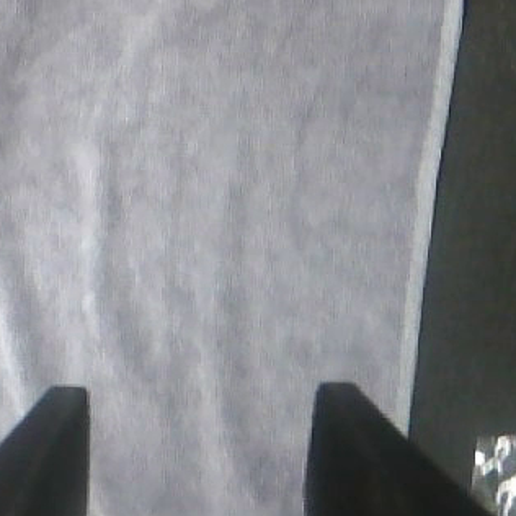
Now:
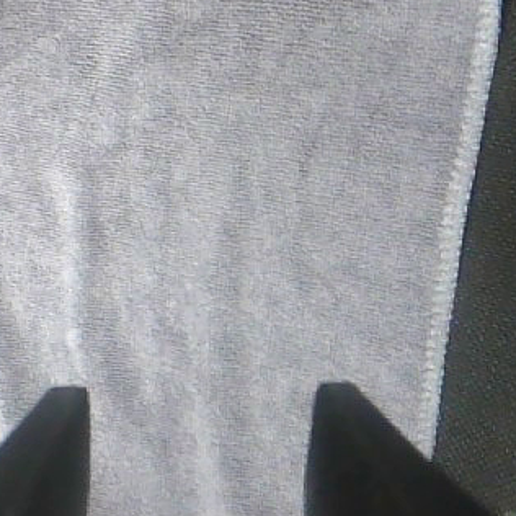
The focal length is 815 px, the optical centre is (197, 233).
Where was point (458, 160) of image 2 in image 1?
[431, 122]
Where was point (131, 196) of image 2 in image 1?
[147, 168]
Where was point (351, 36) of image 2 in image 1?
[341, 21]
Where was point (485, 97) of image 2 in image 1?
[452, 67]
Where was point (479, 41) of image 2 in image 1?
[446, 20]
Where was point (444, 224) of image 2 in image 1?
[421, 178]
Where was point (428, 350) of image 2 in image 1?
[408, 292]
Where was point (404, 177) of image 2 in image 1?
[386, 139]
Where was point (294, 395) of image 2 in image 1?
[290, 343]
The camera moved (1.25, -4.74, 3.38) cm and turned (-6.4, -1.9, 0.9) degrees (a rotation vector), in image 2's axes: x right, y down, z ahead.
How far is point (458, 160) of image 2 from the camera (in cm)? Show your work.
Match in image 1: (431, 122)
Lens distortion: small
With the camera's turn undone = (431, 122) rotated by (6.4, 1.9, -0.9) degrees = (464, 22)
Disparity in y = 22 - 160 = -138 px
Pixels from centre = 22 - 233 = -211 px
Depth = (focal length * move down - pixels from centre * move ahead) / disparity = (815 * (-4.74) - (-211) * 3.38) / (-138) = (-3863.1 - (-713.18)) / (-138) = -3149.92 / (-138) = 22.8 cm
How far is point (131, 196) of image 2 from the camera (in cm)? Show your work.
Match in image 1: (147, 168)
Lens distortion: small
With the camera's turn undone = (147, 168) rotated by (6.4, 1.9, -0.9) degrees = (172, 76)
Disparity in y = 76 - 196 = -120 px
Pixels from centre = 76 - 233 = -157 px
Depth = (focal length * move down - pixels from centre * move ahead) / disparity = (815 * (-4.74) - (-157) * 3.38) / (-120) = (-3863.1 - (-530.66)) / (-120) = -3332.44 / (-120) = 27.8 cm
